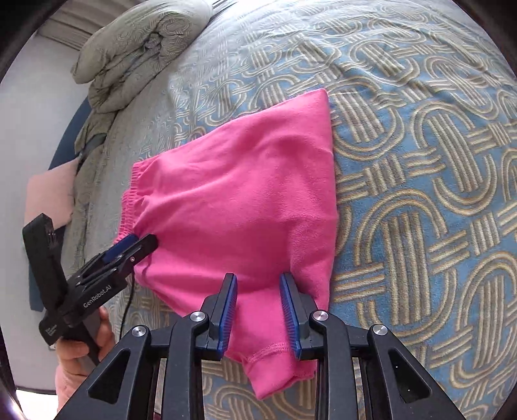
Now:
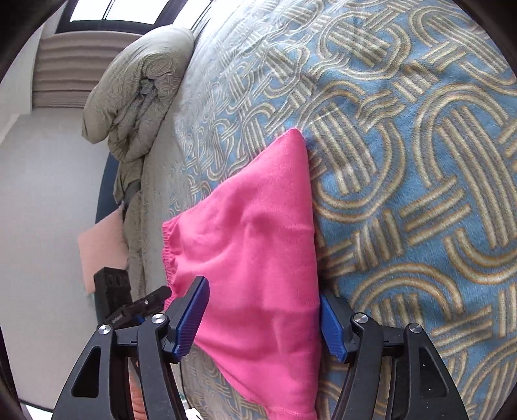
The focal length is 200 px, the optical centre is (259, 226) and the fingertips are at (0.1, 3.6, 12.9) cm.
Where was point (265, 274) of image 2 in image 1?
[285, 188]
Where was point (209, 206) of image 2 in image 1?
[210, 139]
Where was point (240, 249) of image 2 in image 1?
[251, 171]
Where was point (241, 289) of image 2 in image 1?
[250, 205]
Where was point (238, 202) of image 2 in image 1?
[257, 131]
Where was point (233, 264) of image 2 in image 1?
[239, 184]
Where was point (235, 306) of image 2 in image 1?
[236, 225]
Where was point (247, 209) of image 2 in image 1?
[269, 135]
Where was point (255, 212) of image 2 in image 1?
[282, 136]
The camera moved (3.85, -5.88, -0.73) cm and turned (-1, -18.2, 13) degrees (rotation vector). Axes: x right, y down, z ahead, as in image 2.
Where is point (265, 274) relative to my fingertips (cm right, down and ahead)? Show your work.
Match in image 1: (285, 188)
Lens distortion: small
With the camera's turn undone = (285, 188) rotated by (1, 18.2, -13) degrees = (343, 168)
Shift in y = 168 − 274 = -106 px
Pixels from centre = 168 − 226 = -58 px
Depth = (focal length × move down − pixels from centre × move ahead) / shift = (200 × (-5.88) − (-58) × (-0.73)) / (-106) = (-1176 − 42.34) / (-106) = -1218.34 / (-106) = 11.5 cm
Right of the camera = (x − centre x) × depth / focal length = (265 − 259) × 11.5 / 200 = 0.3 cm
Down from the camera = (y − centre y) × depth / focal length = (274 − 226) × 11.5 / 200 = 2.8 cm
From the fingertips = (right, down, depth) − fingertips = (0.3, 2.8, 11.5) − (0.1, 3.6, 12.9) = (0.2, -0.8, -1.4) cm
Between the fingers? maybe
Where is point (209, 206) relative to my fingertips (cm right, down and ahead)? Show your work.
Match in image 1: (210, 139)
Lens distortion: too large to triangulate
Estimated depth ≈ 17.5 cm
Right of the camera = (x − centre x) × depth / focal length = (209 − 259) × 17.5 / 200 = -4.4 cm
Down from the camera = (y − centre y) × depth / focal length = (206 − 226) × 17.5 / 200 = -1.8 cm
From the fingertips = (right, down, depth) − fingertips = (-4.4, -1.8, 17.5) − (0.1, 3.6, 12.9) = (-4.5, -5.4, 4.6) cm
Between the fingers? no
